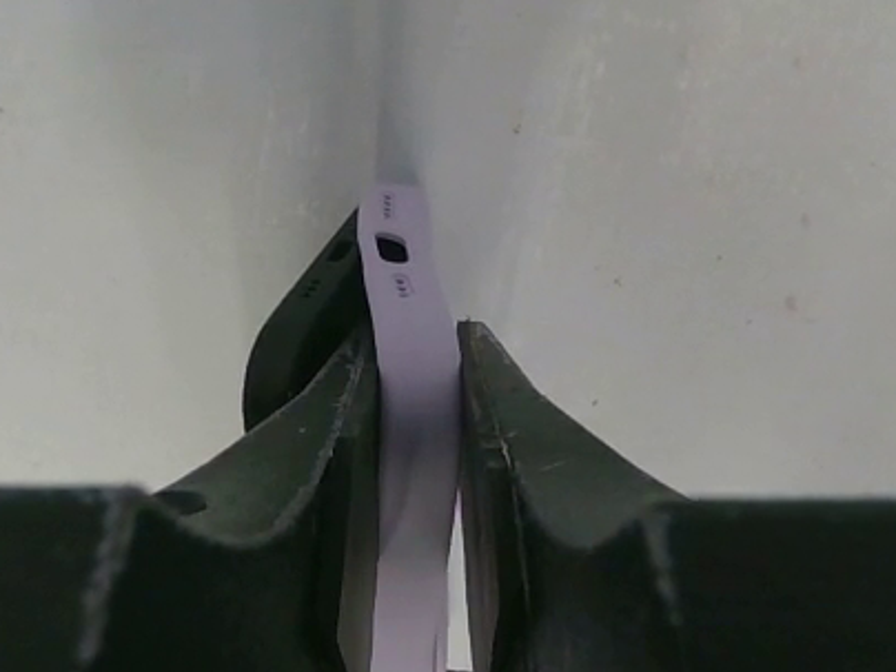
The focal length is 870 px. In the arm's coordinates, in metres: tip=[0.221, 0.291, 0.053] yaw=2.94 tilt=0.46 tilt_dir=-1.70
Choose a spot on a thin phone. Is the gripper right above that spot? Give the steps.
Thin phone: at (413, 256)
Spot straight below the gripper: (417, 338)
Gap right in the picture: about -0.001 m
Gap up in the picture: about 0.011 m
Picture right, in the arm's axes = (cos(yaw), sin(yaw)) = (cos(2.94), sin(2.94)) = (-0.980, 0.200)
Picture up, in the arm's axes = (-sin(yaw), cos(yaw)) = (-0.200, -0.980)
Move = gap right * picture right + gap up * picture up = -0.001 * (-0.980, 0.200) + 0.011 * (-0.200, -0.980) = (-0.001, -0.011) m
Target = tip + move = (0.221, 0.291) + (-0.001, -0.011) = (0.220, 0.280) m
Distance to move = sqrt((-0.001)^2 + (-0.011)^2) = 0.011 m
Lined up (within 0.02 m)? 0.011 < 0.02, so yes
